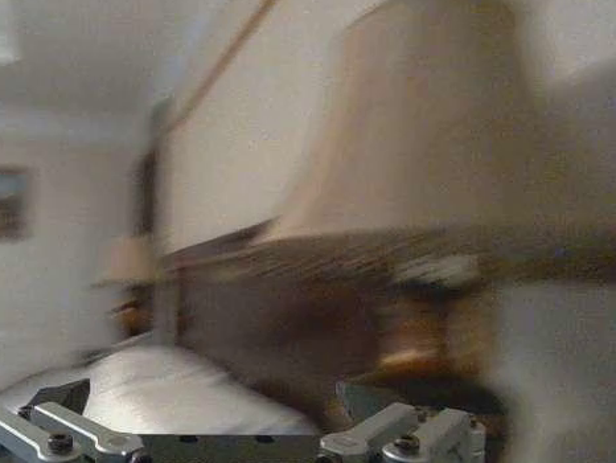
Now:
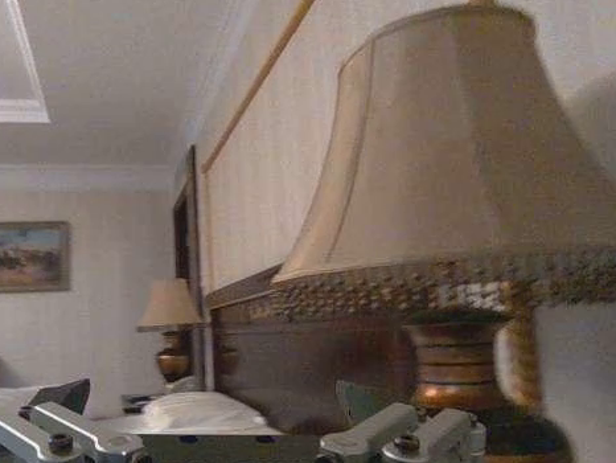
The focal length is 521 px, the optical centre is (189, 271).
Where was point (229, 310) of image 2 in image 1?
[195, 269]
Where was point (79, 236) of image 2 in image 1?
[40, 184]
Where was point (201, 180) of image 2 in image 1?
[169, 138]
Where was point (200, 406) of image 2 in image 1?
[161, 362]
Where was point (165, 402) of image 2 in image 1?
[126, 357]
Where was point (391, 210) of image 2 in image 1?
[385, 181]
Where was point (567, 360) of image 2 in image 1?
[518, 333]
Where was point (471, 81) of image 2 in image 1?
[470, 61]
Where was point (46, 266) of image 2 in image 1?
[4, 213]
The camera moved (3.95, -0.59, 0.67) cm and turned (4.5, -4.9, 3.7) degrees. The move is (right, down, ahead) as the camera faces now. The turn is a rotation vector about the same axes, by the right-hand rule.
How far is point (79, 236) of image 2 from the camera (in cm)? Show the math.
Match in image 1: (40, 184)
Lens distortion: small
Without the rotation = (40, 184) rotated by (-4.5, 4.9, -3.7) degrees = (84, 235)
Shift in x = 84 - 79 = 5 px, too small to triangulate
Depth: about 449.3 cm
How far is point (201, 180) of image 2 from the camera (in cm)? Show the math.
Match in image 1: (169, 138)
Lens distortion: small
Without the rotation = (169, 138) rotated by (-4.5, 4.9, -3.7) degrees = (206, 181)
Shift in x = 206 - 201 = 5 px, too small to triangulate
Depth: about 331.1 cm
